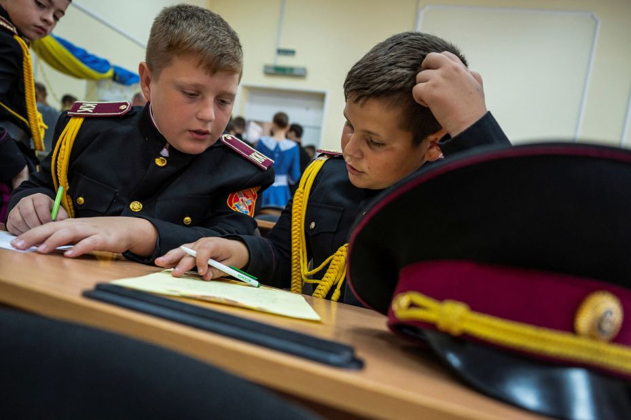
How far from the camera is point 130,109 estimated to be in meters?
1.21

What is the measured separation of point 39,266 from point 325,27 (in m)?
6.63

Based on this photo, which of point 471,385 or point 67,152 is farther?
point 67,152

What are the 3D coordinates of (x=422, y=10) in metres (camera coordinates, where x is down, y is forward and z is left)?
(-2.65, 6.25, -1.43)

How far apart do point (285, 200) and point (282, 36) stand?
276 cm

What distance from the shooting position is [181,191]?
1136 millimetres

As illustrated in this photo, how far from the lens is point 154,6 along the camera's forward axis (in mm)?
6211

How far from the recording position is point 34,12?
151 centimetres

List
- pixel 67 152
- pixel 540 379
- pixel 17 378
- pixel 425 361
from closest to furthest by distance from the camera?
pixel 17 378
pixel 540 379
pixel 425 361
pixel 67 152

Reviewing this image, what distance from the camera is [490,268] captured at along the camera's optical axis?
0.43m

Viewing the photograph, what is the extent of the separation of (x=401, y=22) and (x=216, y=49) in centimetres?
585

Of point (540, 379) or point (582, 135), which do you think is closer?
point (540, 379)

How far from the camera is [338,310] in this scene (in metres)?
0.69

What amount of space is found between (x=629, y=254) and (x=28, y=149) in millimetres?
1690

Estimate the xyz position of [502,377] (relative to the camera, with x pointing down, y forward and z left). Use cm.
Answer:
(13, 36, -14)

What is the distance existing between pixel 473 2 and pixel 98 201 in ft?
20.3

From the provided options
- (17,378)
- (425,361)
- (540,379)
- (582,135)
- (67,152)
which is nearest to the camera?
(17,378)

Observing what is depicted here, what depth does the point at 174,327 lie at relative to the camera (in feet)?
1.21

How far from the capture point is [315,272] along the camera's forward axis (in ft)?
3.45

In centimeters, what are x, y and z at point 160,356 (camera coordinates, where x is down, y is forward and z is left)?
(8, 27, 9)

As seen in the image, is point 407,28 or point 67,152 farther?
point 407,28

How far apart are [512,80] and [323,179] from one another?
559cm

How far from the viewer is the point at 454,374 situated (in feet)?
1.27
